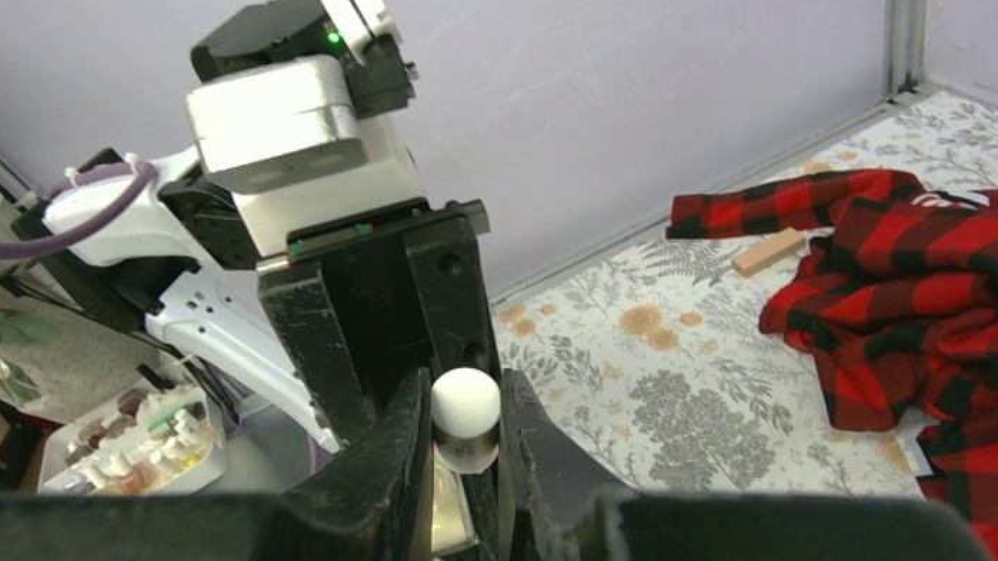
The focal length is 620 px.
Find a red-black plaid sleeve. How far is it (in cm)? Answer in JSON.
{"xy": [798, 203], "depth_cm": 69.3}
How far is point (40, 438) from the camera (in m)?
2.174
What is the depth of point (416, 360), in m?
0.233
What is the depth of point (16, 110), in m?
0.624
